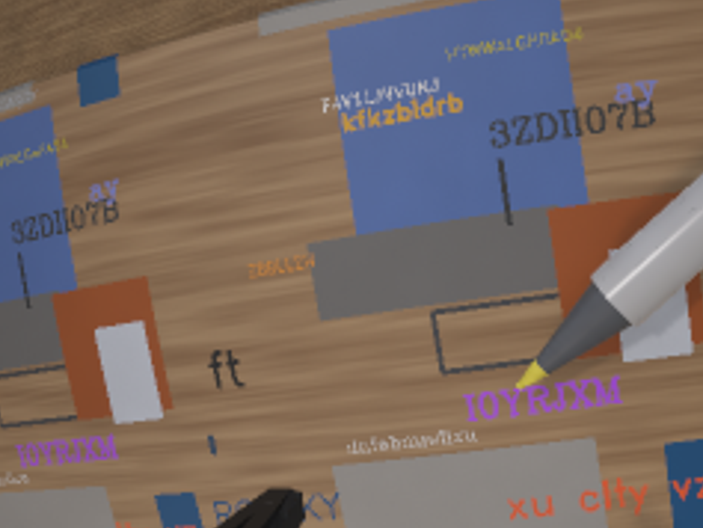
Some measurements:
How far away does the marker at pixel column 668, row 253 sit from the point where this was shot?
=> approx. 21.1 cm
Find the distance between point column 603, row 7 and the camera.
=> approx. 22.9 cm
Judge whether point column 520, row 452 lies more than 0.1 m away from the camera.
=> yes
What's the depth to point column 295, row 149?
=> approx. 25.9 cm
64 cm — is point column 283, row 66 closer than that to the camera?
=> yes
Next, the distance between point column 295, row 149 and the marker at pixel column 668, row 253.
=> approx. 11.2 cm
